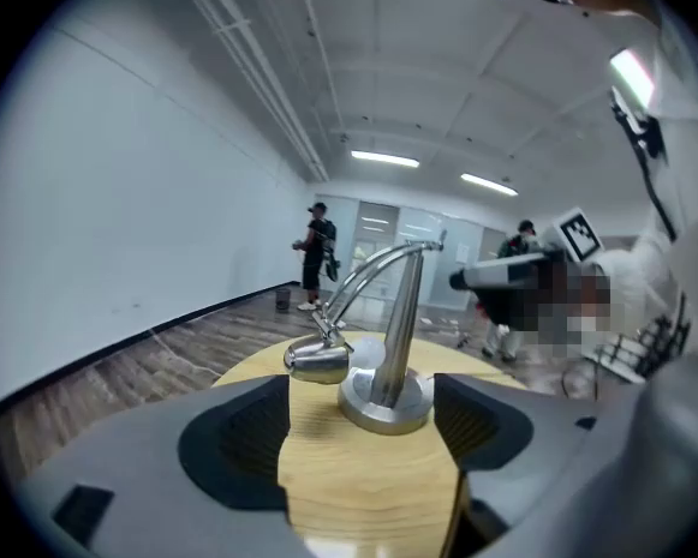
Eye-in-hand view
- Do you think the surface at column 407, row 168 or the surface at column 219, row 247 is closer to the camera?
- The surface at column 219, row 247 is the nearer one.
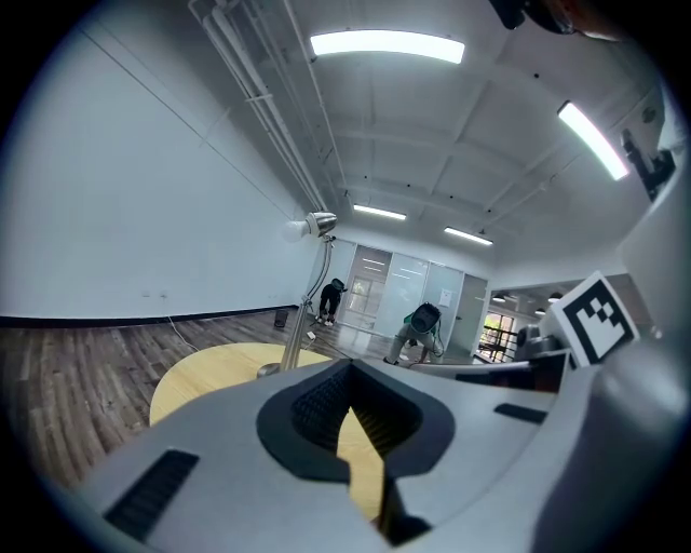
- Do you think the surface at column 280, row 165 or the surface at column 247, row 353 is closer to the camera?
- The surface at column 247, row 353 is the nearer one.
